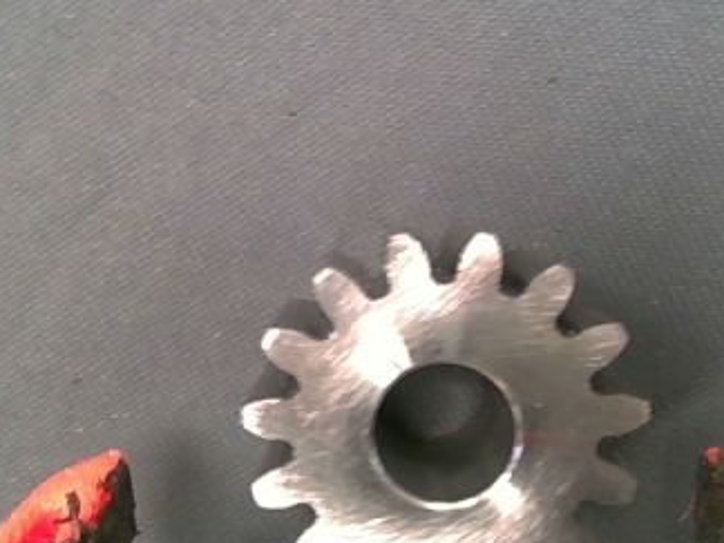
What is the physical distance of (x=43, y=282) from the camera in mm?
112

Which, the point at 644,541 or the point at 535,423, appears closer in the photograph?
the point at 535,423

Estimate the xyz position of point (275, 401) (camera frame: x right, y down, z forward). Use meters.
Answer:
(-0.010, 0.014, 0.095)

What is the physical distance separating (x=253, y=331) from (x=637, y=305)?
0.164ft

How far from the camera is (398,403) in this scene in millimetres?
110

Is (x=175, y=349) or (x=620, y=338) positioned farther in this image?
(x=175, y=349)

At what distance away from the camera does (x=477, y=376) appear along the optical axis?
110 mm

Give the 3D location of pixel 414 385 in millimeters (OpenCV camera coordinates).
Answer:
(7, 15, 110)

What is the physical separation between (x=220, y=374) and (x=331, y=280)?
3.0cm

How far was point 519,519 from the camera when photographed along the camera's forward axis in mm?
93

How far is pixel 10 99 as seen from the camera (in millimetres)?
109

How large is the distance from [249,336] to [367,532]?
0.03 meters

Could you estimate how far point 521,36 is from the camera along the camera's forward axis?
110mm

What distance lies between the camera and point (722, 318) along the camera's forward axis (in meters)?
0.11

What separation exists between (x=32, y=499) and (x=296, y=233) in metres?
0.04

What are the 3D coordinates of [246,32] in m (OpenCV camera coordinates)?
(-0.015, -0.030, 0.109)

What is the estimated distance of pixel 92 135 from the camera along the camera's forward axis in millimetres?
110

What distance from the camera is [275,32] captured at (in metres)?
0.11

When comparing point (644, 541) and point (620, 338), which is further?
point (644, 541)

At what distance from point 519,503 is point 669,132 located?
0.05m

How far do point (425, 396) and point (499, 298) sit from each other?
0.02 metres
